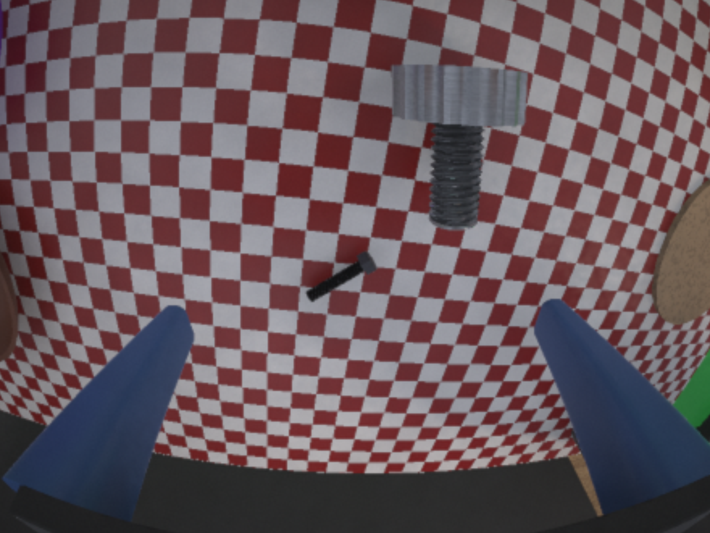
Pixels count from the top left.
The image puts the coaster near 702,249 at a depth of 15.2 cm.
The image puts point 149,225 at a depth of 13.0 cm.
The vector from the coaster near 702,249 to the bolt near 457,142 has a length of 17.1 cm.
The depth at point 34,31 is 8.9 cm.
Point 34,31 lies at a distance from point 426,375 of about 22.1 cm.
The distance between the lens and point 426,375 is 17.6 cm.
